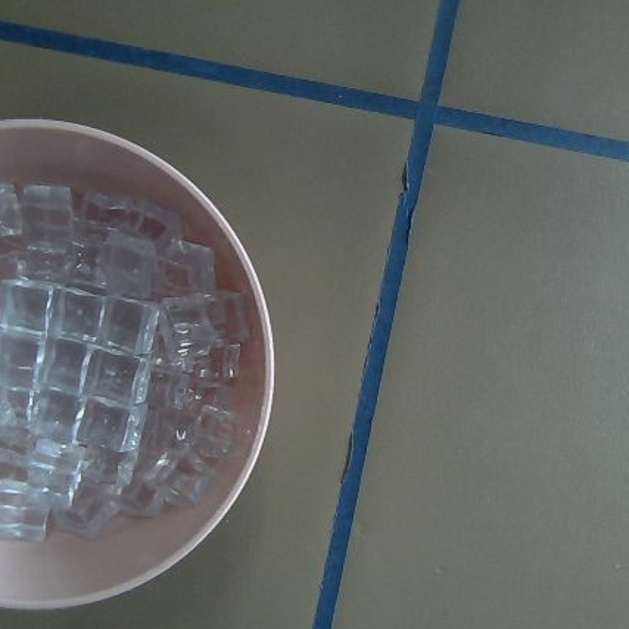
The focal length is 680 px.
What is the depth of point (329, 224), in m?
0.37
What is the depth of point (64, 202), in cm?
32.7
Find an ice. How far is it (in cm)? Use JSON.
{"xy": [21, 504], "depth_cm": 32.6}
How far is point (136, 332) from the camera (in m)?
0.32
